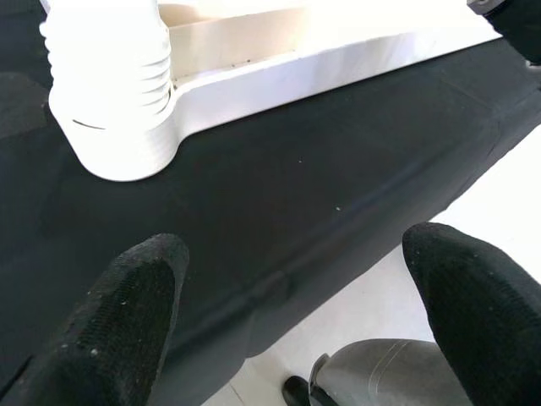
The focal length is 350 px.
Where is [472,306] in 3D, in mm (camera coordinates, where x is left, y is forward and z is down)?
(-41, 70, 21)

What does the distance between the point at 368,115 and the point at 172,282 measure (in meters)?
0.268

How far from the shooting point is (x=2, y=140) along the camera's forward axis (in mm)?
217

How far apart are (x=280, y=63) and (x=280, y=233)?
0.120 meters

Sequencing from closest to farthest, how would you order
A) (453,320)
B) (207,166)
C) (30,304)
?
1. (453,320)
2. (30,304)
3. (207,166)

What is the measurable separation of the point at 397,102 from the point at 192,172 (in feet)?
0.707

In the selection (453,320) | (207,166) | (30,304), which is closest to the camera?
(453,320)

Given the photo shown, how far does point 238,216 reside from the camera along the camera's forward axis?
22.0cm

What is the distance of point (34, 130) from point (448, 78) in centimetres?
39.5

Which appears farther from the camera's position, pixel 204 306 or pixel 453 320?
pixel 204 306

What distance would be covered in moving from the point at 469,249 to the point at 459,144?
284mm

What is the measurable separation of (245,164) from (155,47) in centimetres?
9.6

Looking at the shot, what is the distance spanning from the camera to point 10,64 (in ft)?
0.861

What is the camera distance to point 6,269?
0.175 meters

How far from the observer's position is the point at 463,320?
7.2 cm

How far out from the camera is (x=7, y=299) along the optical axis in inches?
6.58

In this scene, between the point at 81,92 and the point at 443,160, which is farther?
the point at 443,160

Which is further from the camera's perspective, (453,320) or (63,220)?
(63,220)

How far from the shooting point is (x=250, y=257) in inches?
8.19

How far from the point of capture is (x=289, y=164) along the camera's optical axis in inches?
9.97

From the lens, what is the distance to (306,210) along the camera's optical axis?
236 millimetres

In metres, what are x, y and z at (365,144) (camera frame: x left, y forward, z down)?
(-0.077, 0.286, -0.050)

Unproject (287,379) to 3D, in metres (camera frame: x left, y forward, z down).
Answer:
(-0.032, 0.761, 0.389)
